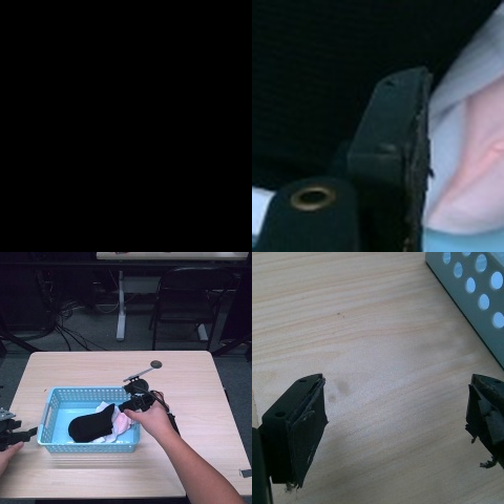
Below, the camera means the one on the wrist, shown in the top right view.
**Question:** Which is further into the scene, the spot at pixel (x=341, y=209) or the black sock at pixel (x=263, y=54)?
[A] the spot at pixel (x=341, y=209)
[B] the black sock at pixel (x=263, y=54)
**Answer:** [B]

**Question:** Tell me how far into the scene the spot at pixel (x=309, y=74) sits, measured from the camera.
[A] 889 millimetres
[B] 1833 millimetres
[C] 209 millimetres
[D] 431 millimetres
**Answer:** [C]

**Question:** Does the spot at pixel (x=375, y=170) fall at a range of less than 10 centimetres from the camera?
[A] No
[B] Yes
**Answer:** [B]

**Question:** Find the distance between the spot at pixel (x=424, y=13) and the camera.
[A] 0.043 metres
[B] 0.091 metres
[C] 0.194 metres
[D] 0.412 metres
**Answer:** [C]

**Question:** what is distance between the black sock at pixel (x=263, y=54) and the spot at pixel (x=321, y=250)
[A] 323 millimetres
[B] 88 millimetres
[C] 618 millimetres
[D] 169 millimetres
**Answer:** [D]

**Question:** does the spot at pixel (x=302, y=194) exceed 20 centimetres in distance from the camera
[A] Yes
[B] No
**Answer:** [B]

